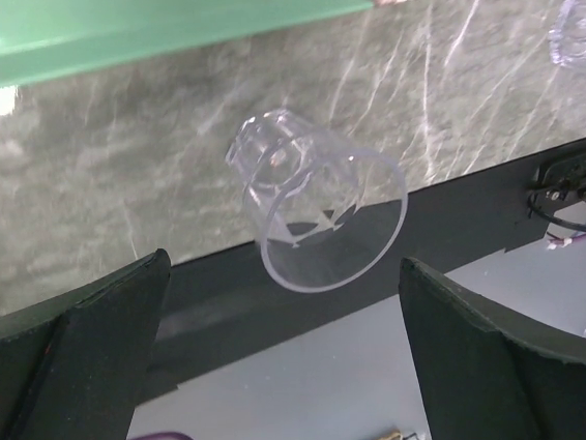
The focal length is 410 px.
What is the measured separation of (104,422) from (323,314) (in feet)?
0.946

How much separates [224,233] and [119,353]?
18.0 centimetres

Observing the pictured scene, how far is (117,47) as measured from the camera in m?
0.193

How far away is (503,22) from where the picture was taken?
29.4cm

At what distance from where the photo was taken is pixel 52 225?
234mm

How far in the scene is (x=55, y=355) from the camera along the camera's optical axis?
0.083 metres

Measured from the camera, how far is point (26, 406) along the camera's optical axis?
7.4 cm

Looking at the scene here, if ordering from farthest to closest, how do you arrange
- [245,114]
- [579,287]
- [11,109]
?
[579,287] → [245,114] → [11,109]

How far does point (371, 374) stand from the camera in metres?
0.481

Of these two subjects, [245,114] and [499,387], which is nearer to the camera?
[499,387]

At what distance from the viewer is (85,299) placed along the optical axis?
9.7cm

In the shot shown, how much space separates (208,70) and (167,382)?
0.254 m

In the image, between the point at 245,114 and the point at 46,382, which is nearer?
the point at 46,382

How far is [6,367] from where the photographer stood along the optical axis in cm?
6.9

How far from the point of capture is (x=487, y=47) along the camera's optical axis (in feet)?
0.984

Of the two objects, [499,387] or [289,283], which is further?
[289,283]

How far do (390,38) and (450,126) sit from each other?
0.333 ft

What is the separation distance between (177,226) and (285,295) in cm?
11.8

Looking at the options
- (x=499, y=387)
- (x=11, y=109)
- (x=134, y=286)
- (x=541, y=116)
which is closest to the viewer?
(x=499, y=387)

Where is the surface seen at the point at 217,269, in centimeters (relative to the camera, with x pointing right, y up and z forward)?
(-5.5, -3.7, 30.0)

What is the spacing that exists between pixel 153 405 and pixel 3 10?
0.996 ft

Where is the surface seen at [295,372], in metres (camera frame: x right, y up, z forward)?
(0.003, -0.154, 0.411)

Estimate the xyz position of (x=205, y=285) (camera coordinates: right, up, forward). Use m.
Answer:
(-0.065, -0.048, 0.303)
